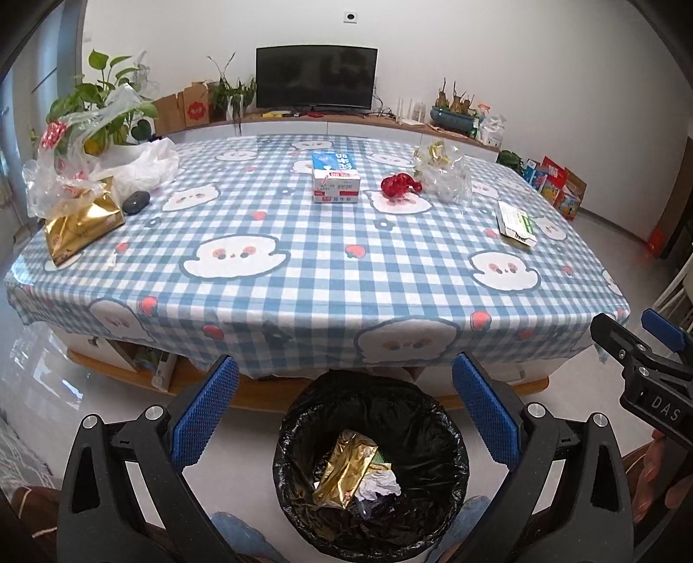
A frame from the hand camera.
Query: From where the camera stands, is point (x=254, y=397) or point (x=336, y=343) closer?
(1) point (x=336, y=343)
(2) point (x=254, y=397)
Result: 1
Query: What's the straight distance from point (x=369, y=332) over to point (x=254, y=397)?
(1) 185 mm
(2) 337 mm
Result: 2
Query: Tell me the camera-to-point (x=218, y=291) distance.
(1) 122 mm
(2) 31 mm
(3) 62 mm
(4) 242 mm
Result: 4
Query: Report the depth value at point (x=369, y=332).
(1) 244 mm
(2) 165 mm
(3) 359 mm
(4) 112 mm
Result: 1
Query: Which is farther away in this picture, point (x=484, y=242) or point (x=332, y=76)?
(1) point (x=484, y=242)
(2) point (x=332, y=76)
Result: 2
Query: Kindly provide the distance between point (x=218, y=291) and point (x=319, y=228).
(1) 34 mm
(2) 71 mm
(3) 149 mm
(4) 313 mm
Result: 3
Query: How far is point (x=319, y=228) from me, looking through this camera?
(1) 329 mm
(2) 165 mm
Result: 1
